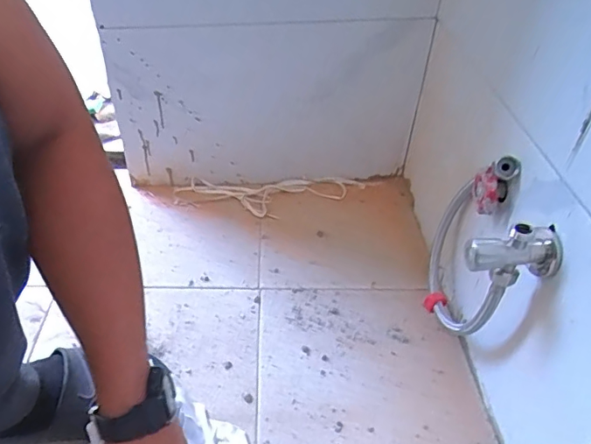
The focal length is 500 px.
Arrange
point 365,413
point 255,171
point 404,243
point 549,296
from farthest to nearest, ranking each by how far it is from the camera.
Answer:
point 255,171, point 404,243, point 365,413, point 549,296

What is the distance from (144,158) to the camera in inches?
34.97

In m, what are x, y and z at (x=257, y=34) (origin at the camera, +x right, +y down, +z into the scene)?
(-0.058, -0.278, 0.757)

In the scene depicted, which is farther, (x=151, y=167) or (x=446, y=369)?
(x=151, y=167)

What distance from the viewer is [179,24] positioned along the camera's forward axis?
0.74m

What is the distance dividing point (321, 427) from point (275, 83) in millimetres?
537

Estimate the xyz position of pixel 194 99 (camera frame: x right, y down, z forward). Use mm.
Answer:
(-169, -203, 830)

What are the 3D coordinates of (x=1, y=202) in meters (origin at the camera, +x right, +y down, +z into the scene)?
(-0.191, -0.013, 0.308)

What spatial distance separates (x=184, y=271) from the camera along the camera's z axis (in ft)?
2.48

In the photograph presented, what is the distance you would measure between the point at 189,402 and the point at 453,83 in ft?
1.94

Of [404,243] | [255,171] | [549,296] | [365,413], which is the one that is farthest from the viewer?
[255,171]

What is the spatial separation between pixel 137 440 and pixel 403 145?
70.9 cm

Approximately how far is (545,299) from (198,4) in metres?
0.58

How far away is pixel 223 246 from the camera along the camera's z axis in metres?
0.80

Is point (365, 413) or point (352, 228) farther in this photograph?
point (352, 228)

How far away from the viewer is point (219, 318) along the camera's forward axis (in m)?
0.69

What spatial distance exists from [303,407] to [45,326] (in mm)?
369

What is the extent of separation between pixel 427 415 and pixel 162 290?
39.5 centimetres

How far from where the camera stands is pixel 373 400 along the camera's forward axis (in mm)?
607

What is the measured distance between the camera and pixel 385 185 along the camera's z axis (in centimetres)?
96.5

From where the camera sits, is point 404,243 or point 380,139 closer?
point 404,243

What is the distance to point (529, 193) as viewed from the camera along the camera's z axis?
52.0 cm

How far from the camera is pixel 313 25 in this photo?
2.482ft
